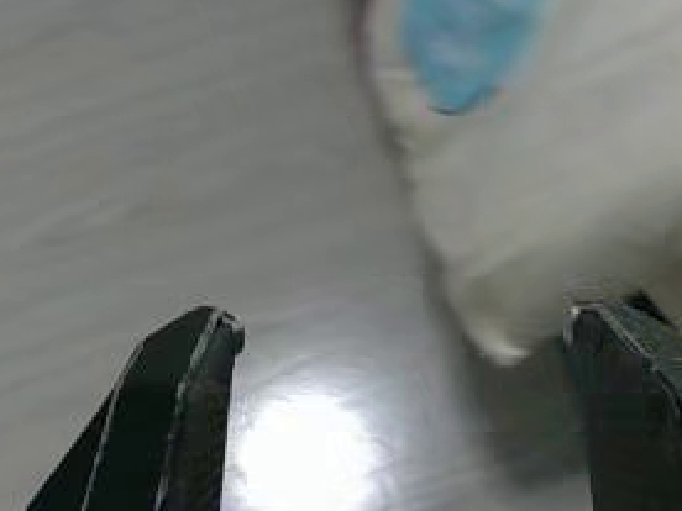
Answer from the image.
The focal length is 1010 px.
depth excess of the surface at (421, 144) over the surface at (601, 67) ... 0.099 metres
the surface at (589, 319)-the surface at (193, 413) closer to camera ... the surface at (193, 413)
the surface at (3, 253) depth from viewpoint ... 0.848 metres
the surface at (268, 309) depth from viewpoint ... 0.817 metres
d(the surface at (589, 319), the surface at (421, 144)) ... 0.379 metres
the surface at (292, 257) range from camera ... 0.830 metres
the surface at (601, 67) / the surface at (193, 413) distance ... 0.328 metres
